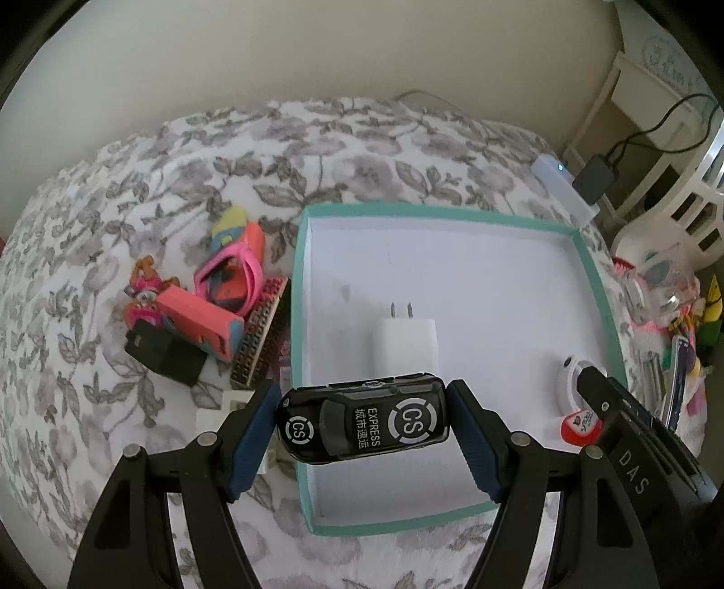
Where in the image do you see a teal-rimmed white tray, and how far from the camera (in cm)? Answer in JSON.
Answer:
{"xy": [299, 290], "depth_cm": 18.6}

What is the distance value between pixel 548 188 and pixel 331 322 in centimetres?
35.7

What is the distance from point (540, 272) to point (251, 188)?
312mm

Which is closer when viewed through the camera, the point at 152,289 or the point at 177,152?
the point at 152,289

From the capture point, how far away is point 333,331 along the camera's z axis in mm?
203

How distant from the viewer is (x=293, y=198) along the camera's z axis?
0.26 meters

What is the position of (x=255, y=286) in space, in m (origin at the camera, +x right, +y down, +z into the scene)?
(-0.073, -0.017, 0.184)

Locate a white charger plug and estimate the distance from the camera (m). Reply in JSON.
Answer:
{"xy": [405, 347], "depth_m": 0.173}

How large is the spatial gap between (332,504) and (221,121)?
0.49 m

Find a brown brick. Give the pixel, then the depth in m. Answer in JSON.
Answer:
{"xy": [260, 332], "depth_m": 0.181}

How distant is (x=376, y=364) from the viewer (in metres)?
0.18

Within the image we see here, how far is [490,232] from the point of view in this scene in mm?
246

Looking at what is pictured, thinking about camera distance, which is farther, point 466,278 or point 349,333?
point 466,278

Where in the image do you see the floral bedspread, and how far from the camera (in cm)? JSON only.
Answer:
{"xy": [136, 190], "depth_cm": 25.8}

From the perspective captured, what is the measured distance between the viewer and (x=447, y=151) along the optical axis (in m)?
0.31

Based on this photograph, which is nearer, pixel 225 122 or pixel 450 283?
pixel 450 283

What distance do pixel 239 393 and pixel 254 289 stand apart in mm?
72

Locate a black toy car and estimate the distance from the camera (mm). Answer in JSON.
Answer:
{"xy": [364, 424], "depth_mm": 93}

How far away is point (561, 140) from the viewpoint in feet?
1.29

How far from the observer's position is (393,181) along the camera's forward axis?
272mm

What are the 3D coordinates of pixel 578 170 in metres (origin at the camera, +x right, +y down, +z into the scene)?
(0.440, -0.285, 0.377)

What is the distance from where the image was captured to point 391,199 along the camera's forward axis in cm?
26.2
